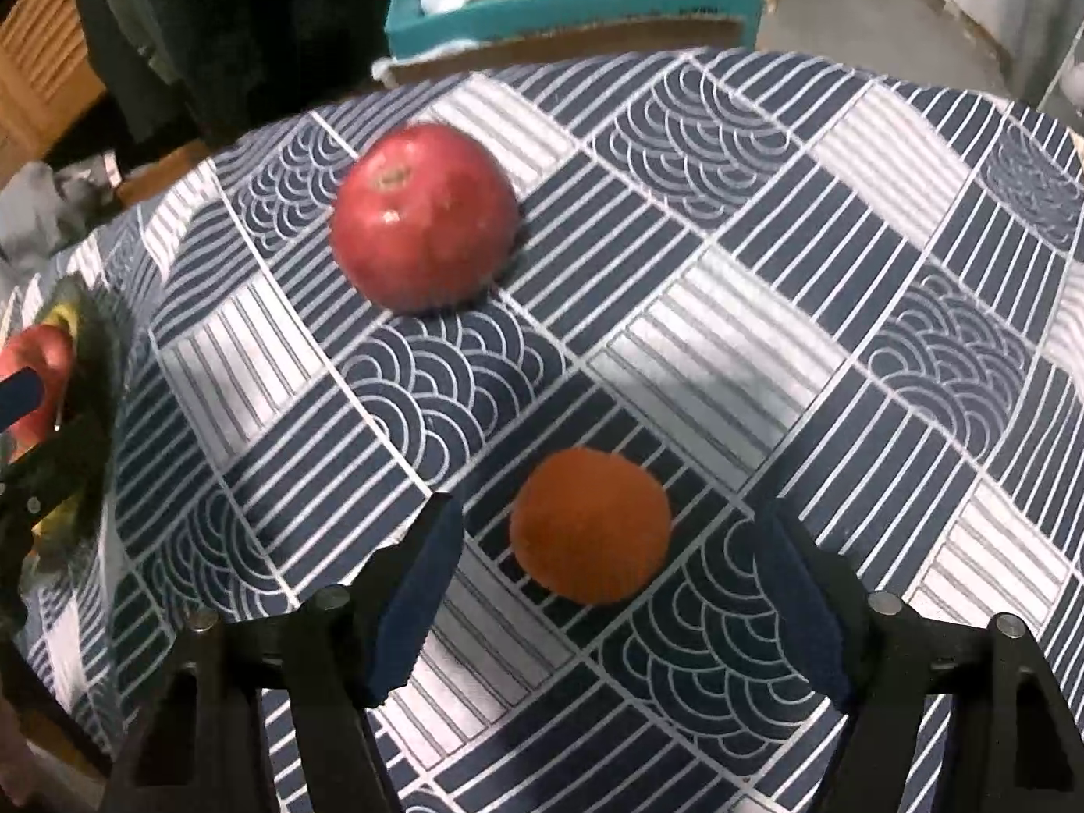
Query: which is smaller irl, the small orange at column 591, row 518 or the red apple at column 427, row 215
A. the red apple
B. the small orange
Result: B
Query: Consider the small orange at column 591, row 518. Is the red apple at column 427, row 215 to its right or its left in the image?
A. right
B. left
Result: B
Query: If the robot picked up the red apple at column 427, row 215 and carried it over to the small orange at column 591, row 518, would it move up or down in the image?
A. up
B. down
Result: B
